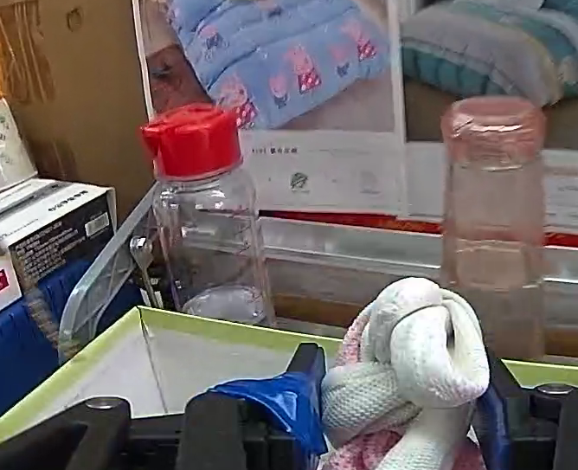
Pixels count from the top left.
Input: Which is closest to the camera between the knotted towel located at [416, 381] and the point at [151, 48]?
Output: Closer: the knotted towel located at [416, 381]
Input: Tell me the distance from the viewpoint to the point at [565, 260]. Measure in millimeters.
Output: About 344 millimeters.
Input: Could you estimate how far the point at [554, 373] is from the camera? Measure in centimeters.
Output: I'd say 27.4 centimeters.
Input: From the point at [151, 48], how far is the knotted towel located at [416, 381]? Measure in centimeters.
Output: That's roughly 41.0 centimeters.
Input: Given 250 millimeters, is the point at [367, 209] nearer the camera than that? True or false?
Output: false
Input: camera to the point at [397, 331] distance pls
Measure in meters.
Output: It's 0.119 meters away.
